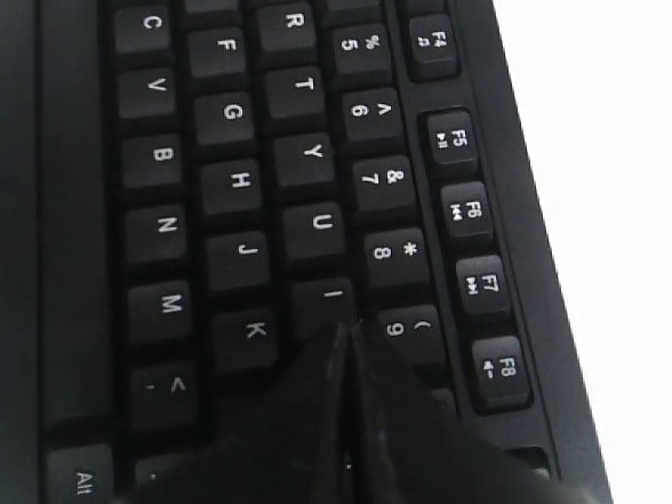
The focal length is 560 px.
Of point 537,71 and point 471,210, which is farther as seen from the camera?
point 537,71

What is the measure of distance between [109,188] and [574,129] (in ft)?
0.433

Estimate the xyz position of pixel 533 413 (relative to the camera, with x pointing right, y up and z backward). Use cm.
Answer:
(4.5, -3.7, -13.0)

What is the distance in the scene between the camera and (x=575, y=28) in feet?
0.573

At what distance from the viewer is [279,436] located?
0.238 feet

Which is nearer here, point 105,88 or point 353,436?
point 353,436

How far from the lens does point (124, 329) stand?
0.439 ft

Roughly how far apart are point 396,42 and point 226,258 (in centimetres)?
7.4

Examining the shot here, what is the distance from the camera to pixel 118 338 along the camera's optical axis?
13.3 centimetres

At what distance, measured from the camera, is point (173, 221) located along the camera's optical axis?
0.454 ft

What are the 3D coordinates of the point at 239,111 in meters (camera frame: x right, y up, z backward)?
(-0.025, 0.036, -0.145)

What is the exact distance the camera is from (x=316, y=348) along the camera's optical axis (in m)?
0.102

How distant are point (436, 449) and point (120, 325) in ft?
0.296

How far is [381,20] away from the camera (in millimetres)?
153

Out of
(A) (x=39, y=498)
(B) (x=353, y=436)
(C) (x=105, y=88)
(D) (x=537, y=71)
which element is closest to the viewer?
(B) (x=353, y=436)

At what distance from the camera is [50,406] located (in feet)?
0.423

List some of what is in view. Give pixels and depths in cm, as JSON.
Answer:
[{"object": "keyboard", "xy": [229, 189], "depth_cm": 14.0}]

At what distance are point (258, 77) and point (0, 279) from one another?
0.266 ft
